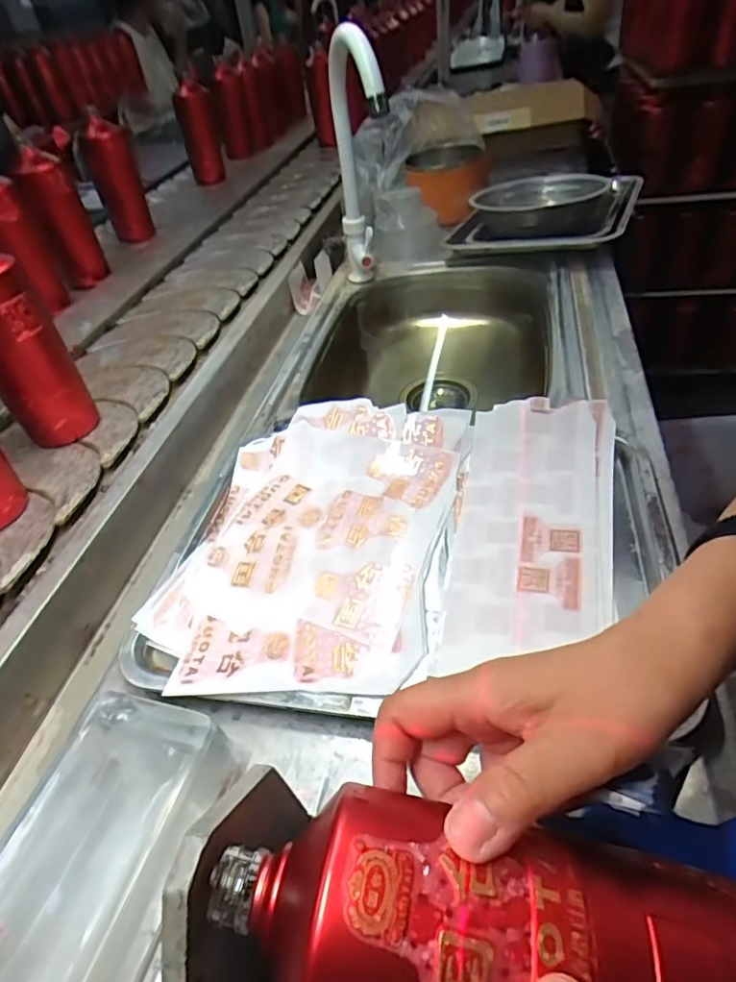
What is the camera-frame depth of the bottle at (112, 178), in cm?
103.5
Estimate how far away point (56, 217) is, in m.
0.854
